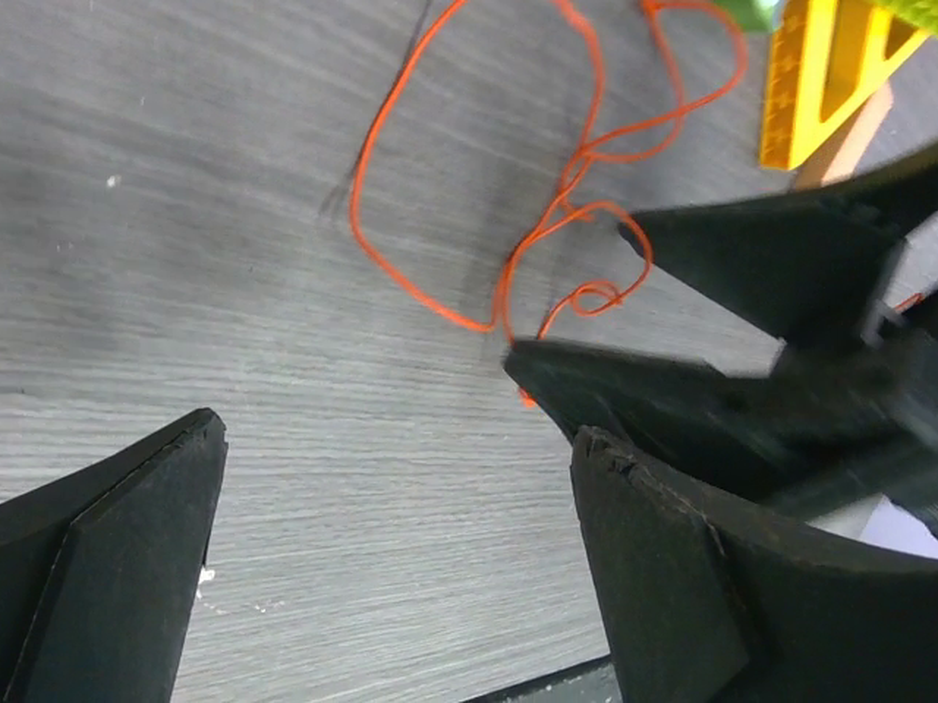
Operator: Along the gripper's pointing direction, would the wooden block at <825, 161> lie beyond a 10 centimetres advance? Return a boolean.
Robot: True
Operator: which way to nudge the arm for the wooden block at <825, 161>, left or right
Robot: Right, that's it.
